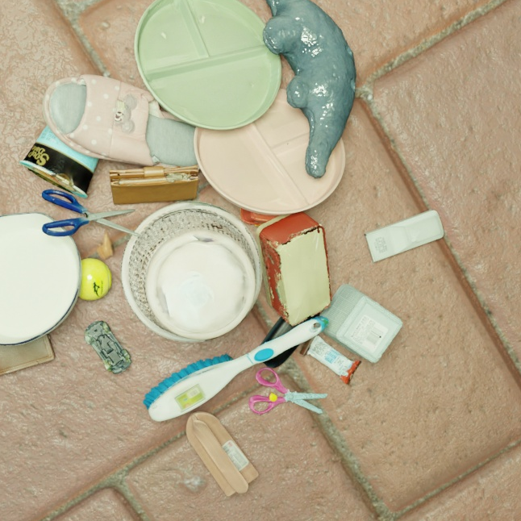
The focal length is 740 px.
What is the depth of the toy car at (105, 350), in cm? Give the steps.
Endpoints: (90, 323), (125, 370)
Actual size ≈ 9.2 cm
Size in the image = √((125 - 90)² + (370 - 323)²) = 59 px
Depth = focal length · actual size / size in the image = 740 · 9.2 / 59 = 115.4 cm
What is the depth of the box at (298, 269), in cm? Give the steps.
Endpoints: (286, 216), (306, 319)
Actual size ≈ 15.9 cm
Size in the image = √((306 - 286)² + (319 - 216)²) = 105 px
Depth = focal length · actual size / size in the image = 740 · 15.9 / 105 = 112.1 cm
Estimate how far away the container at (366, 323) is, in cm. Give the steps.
Endpoints: (329, 304), (390, 344)
Actual size ≈ 11.3 cm
Size in the image = √((390 - 329)² + (344 - 304)²) = 73 px
Depth = focal length · actual size / size in the image = 740 · 11.3 / 73 = 114.5 cm
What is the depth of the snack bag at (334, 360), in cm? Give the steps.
Endpoints: (305, 343), (354, 373)
Actual size ≈ 9.3 cm
Size in the image = √((354 - 305)² + (373 - 343)²) = 57 px
Depth = focal length · actual size / size in the image = 740 · 9.3 / 57 = 120.7 cm
